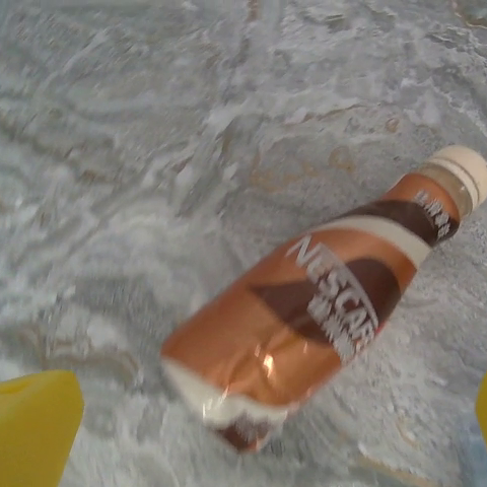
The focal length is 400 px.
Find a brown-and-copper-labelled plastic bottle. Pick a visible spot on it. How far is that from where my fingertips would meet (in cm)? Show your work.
Where the fingertips would meet: pixel (277, 393), depth ~ 9.3 cm
Brown-and-copper-labelled plastic bottle: pixel (272, 339), depth ~ 14.1 cm
Forward = object depth - fingertip depth = 14.1 - 9.3 = 4.8 cm
Right of the fingertips ~ -0.1 cm
Down from the fingertips ~ -0.1 cm
Distance = sqrt(forward**2 + right**2 + down**2) = sqrt(4.8**2 + (-0.1)**2 + (-0.1)**2) = 4.8 cm
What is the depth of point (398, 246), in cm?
16.0
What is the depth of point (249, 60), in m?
0.234
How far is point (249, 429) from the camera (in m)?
0.145
